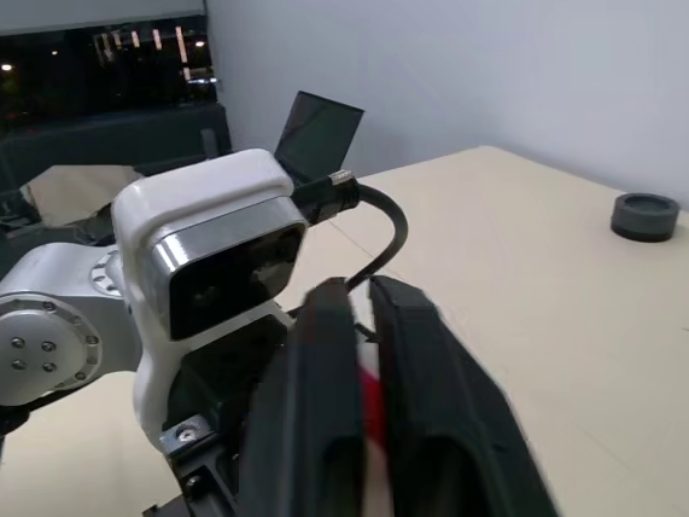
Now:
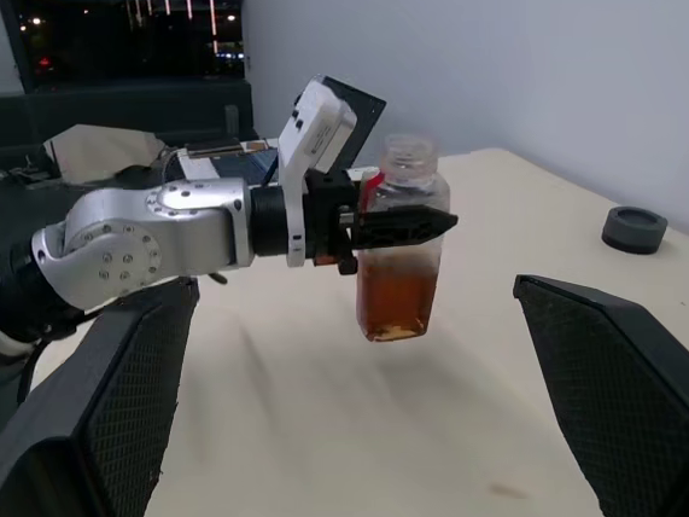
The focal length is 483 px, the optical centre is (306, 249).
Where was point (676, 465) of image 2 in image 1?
on the gripper
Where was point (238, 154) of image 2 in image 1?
hidden
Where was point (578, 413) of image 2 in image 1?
on the gripper
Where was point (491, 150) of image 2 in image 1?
[479, 148]
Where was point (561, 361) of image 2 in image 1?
on the gripper
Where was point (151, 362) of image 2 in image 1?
on the gripper
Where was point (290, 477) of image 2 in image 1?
out of view
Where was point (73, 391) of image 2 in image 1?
on the gripper
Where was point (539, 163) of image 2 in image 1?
[531, 157]
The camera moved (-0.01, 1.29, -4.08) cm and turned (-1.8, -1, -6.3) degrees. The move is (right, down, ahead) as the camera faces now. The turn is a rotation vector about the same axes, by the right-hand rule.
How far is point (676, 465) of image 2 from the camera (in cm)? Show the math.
In image 1: it moves with the camera, so can't triangulate
Depth ≈ 6.1 cm
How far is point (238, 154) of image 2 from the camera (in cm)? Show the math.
In image 1: hidden, so can't triangulate
Depth ≈ 103.0 cm
